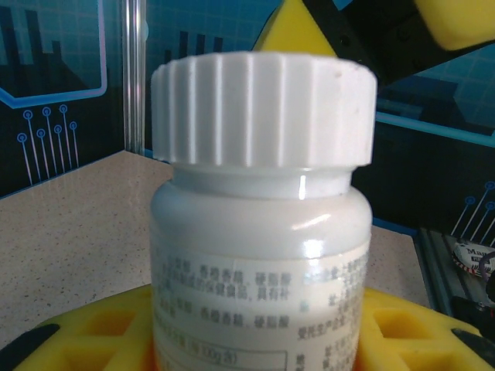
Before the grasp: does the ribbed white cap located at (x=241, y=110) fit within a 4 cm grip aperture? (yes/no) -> Yes
